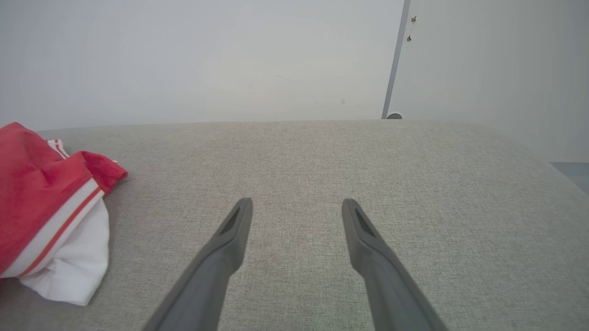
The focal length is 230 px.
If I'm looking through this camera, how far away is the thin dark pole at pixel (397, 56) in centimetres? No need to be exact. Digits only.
52
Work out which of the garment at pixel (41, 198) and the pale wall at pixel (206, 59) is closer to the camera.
garment
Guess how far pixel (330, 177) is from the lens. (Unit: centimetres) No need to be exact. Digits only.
25
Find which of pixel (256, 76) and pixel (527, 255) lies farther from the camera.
pixel (256, 76)
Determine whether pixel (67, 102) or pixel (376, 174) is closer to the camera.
pixel (376, 174)
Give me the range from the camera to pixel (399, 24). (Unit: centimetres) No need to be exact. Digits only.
46
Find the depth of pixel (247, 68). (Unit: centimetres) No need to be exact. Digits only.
51
